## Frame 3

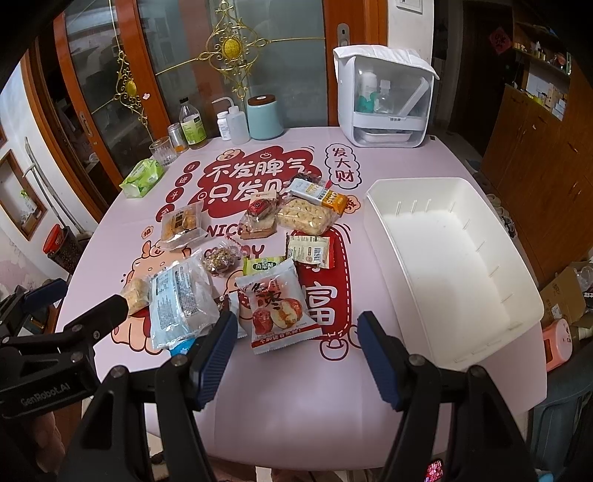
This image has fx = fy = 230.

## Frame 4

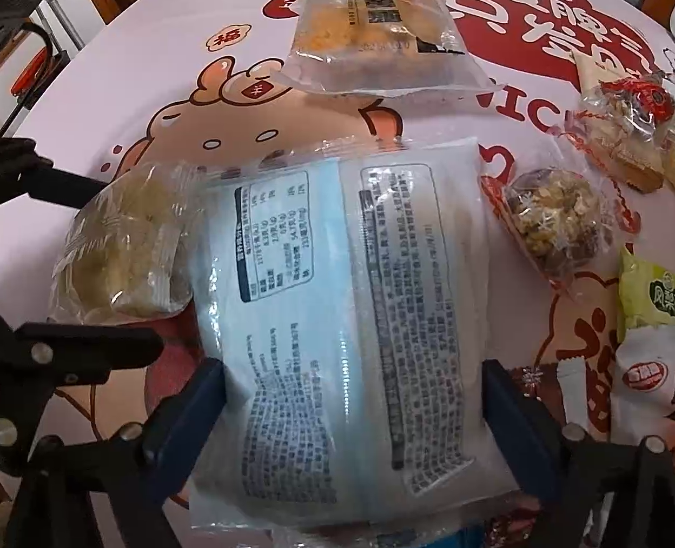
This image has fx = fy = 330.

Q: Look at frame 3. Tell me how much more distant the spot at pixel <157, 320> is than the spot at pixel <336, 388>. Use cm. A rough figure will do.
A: about 4 cm
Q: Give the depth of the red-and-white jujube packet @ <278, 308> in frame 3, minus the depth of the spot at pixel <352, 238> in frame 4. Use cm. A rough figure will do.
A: 19 cm
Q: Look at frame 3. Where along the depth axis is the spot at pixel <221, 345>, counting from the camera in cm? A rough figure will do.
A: about 10 cm
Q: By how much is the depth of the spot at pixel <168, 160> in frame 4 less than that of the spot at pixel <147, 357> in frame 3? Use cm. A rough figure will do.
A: 12 cm
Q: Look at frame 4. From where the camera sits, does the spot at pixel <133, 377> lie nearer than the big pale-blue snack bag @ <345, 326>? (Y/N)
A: N
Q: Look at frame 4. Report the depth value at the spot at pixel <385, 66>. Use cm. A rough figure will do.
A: about 13 cm
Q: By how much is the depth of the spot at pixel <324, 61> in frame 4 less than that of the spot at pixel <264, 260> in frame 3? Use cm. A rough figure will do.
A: 23 cm
